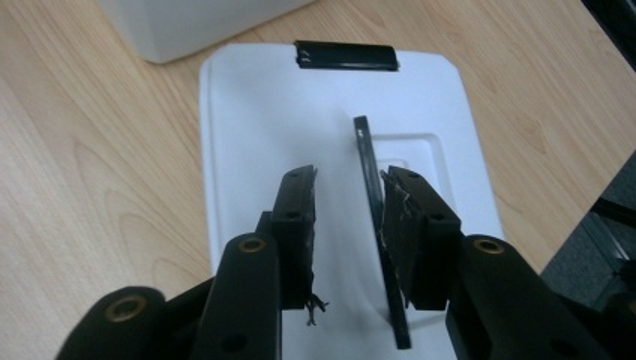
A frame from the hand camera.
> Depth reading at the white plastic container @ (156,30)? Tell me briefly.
The distance from the camera to the white plastic container @ (156,30) is 16.2 centimeters.
